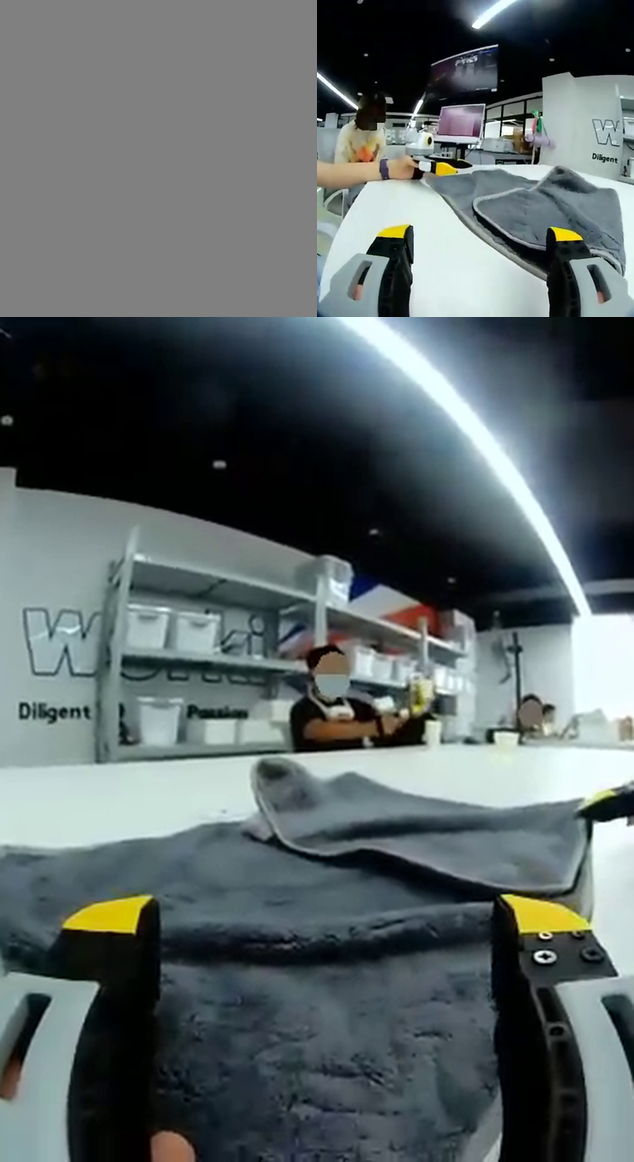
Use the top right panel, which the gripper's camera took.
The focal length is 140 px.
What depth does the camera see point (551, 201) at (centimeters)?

23.9

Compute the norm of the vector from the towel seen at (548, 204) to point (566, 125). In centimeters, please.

270.1

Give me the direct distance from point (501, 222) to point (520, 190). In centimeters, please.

13.7

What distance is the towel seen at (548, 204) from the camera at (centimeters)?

22.2

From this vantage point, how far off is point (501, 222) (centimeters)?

16.9

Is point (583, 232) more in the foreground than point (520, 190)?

Yes.

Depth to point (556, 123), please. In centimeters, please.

239.5

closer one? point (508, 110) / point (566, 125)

point (566, 125)

